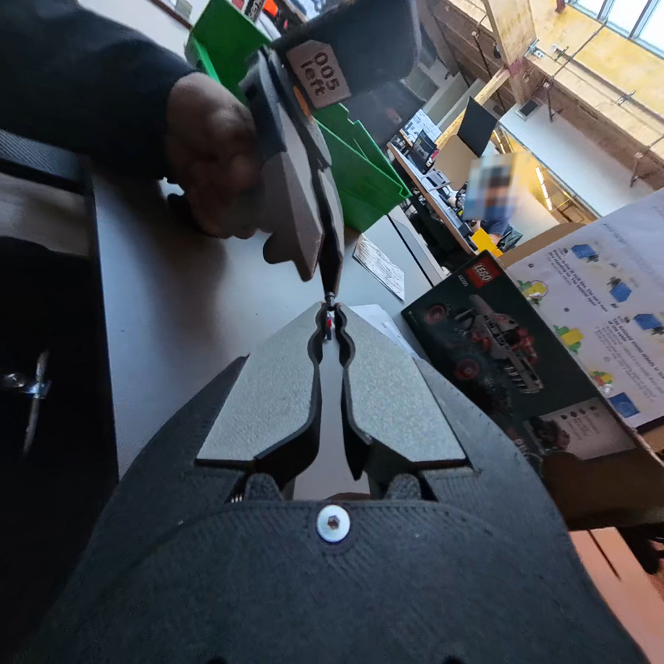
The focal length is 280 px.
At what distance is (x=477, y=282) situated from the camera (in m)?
0.358

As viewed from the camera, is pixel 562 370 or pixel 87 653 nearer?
pixel 87 653

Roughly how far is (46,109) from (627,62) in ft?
27.112

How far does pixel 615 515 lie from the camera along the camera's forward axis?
328 mm

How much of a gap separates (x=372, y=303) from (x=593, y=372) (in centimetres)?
34.2

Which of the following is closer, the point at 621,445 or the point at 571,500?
the point at 621,445

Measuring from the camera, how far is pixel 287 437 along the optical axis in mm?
68

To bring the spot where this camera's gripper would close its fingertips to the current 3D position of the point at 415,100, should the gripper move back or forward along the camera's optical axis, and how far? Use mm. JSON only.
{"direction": "forward", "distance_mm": 1195}

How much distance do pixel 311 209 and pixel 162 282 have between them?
0.121 meters

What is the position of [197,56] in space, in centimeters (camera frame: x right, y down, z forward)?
(-16.1, -33.2, 33.5)

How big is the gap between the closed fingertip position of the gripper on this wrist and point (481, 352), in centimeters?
28.5

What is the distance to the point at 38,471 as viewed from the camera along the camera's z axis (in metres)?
0.167

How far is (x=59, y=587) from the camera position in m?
0.153

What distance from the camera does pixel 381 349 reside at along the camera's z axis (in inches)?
3.93

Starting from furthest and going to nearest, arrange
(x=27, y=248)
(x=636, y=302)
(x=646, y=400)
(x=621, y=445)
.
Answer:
(x=636, y=302) → (x=646, y=400) → (x=27, y=248) → (x=621, y=445)

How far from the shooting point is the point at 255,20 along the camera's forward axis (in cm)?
52.6

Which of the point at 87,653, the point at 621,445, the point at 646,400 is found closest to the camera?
the point at 87,653

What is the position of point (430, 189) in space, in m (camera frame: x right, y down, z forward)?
(0.707, -1.026, 2.003)

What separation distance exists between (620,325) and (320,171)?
0.495 m

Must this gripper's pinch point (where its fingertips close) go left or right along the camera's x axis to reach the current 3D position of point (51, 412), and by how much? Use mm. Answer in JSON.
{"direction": "left", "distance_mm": 183}

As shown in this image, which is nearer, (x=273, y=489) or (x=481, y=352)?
(x=273, y=489)

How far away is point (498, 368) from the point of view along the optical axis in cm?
34.8

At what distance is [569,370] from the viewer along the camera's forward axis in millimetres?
305

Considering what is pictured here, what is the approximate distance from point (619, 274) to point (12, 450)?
70.1 centimetres

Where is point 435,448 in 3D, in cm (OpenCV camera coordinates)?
(2.5, 2.8, 6.7)

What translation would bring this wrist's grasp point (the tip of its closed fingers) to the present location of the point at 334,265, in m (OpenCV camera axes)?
(0.002, -0.024, 0.007)

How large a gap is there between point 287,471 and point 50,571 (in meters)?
0.194
